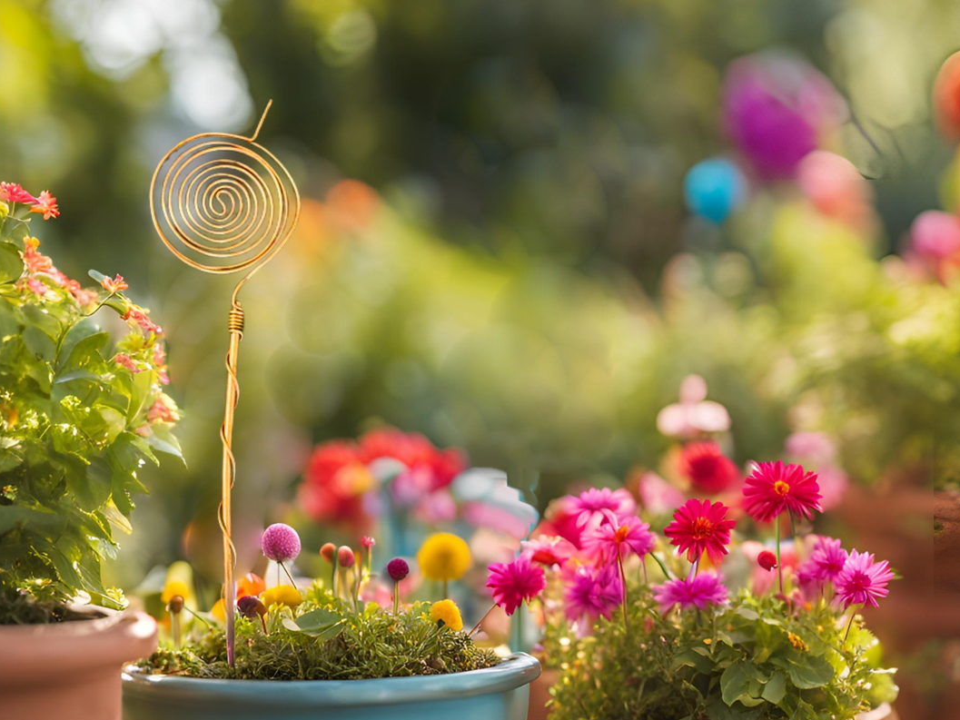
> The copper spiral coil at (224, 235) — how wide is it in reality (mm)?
72mm
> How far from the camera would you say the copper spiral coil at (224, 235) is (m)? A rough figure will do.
0.97m
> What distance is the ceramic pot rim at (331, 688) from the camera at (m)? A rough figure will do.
0.84m
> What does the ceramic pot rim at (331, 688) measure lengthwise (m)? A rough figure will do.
0.23m
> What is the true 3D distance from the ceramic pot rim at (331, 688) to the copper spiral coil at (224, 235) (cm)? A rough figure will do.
30cm
